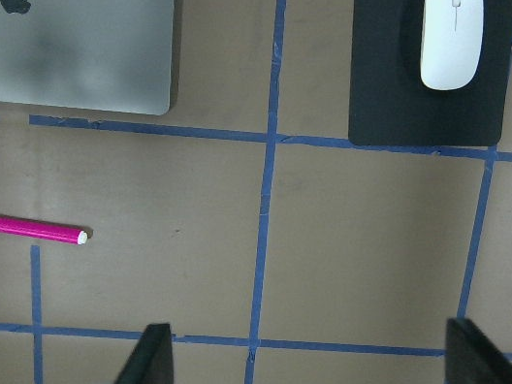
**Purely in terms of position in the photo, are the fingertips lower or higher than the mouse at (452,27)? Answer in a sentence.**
The fingertips are lower in the photo.

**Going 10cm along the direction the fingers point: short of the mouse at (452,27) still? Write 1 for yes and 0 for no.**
1

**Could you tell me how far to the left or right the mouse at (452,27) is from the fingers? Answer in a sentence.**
It's 15.7cm right.

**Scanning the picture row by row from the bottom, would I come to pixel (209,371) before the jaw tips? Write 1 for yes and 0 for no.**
1.

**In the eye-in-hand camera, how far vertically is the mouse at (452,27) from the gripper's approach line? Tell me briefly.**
A correction of 16.1cm up.

